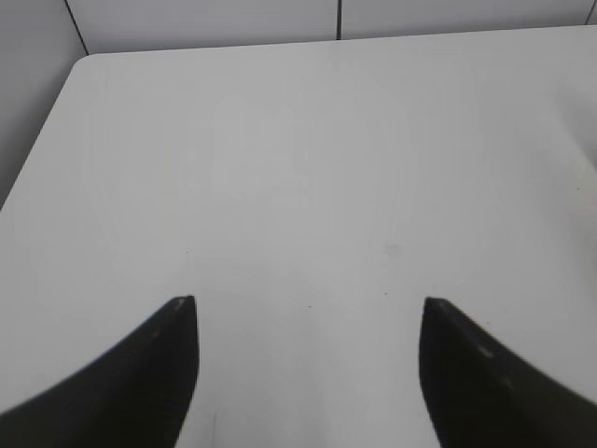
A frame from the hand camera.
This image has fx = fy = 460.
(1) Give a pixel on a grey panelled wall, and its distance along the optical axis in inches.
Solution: 206,19, 26 inches
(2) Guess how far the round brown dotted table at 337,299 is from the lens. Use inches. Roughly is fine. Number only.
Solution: Not visible.
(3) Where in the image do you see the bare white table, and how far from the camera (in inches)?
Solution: 308,159, 19 inches
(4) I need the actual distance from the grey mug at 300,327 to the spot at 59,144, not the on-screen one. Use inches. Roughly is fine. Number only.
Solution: Not found.
